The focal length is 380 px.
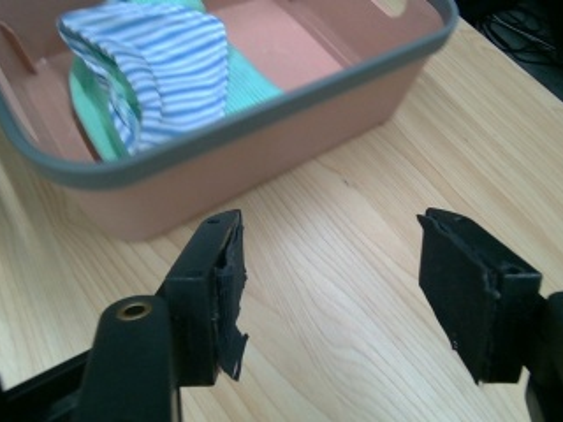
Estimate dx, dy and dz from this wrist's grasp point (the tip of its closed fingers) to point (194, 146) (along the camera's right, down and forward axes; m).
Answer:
(-0.054, -0.036, 0.068)

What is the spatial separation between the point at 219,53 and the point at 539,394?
0.910ft

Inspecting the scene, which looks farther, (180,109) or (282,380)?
(180,109)

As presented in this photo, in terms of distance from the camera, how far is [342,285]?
239mm

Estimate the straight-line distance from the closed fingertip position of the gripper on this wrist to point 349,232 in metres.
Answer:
0.150

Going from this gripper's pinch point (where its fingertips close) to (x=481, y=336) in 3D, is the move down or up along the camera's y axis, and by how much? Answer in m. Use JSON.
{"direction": "down", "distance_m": 0.018}

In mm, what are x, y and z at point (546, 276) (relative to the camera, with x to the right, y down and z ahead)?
(187, 47, 260)

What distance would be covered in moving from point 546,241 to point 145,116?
295 mm

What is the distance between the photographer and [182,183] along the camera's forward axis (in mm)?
205

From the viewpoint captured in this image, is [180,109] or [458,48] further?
[458,48]

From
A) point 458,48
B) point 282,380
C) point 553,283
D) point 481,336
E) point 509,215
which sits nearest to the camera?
point 481,336

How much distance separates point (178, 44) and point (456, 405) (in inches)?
11.68

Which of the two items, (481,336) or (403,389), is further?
(403,389)

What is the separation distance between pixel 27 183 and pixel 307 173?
184mm

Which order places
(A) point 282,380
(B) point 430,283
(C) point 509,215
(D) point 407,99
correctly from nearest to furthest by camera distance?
(B) point 430,283 → (A) point 282,380 → (C) point 509,215 → (D) point 407,99

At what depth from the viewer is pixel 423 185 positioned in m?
0.286

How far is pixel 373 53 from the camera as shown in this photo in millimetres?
321

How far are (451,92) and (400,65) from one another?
140mm

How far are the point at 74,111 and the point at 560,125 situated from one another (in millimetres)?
409

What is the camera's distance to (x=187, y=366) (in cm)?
7.3

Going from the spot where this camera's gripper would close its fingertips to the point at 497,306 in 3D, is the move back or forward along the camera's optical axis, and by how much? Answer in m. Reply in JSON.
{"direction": "back", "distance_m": 0.045}

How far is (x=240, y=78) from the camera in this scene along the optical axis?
27.3cm

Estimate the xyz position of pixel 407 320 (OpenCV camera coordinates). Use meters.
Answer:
(0.078, 0.068, 0.233)

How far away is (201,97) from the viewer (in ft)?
0.879

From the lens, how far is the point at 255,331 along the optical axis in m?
0.220

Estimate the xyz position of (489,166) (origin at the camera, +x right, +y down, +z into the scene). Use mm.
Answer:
(171, -37, 304)

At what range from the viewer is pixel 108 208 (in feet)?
0.634
